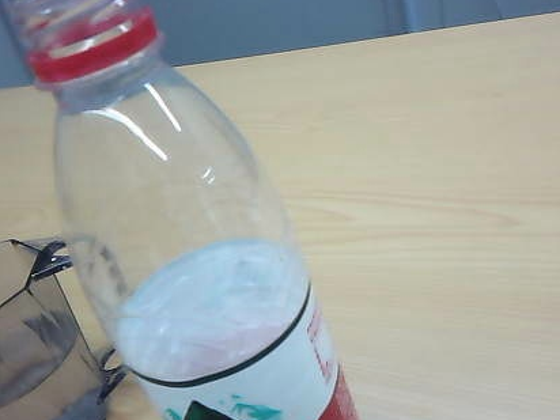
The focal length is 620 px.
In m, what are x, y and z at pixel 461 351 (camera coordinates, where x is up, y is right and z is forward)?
(-0.071, 0.091, 0.313)

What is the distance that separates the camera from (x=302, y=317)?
7.13 inches

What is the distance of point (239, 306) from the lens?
167mm

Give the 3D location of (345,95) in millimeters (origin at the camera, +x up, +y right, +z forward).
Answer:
(116, 67, 633)

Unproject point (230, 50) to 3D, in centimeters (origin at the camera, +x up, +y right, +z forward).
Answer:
(57.2, -17.9, 224.1)

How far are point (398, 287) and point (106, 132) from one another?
0.248 m

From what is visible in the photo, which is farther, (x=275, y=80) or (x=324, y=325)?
(x=275, y=80)

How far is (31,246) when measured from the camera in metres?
0.316

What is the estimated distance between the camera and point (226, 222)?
0.165m

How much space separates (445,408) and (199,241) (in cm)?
17.9

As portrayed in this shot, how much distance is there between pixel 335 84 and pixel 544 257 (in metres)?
0.363

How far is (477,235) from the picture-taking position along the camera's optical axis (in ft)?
1.266

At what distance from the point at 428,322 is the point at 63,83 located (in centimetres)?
24.5

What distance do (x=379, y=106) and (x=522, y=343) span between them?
325 mm

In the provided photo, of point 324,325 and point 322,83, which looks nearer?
point 324,325

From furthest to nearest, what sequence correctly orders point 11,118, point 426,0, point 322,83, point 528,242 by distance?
point 426,0
point 11,118
point 322,83
point 528,242

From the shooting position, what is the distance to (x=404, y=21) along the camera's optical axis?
6.336ft

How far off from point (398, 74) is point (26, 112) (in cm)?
58.5

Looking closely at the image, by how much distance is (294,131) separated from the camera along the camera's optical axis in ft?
1.960

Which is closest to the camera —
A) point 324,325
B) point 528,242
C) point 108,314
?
point 108,314

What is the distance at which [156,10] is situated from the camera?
226.8 cm

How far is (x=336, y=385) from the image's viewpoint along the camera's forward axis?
0.201 metres

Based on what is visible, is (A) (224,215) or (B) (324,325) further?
(B) (324,325)
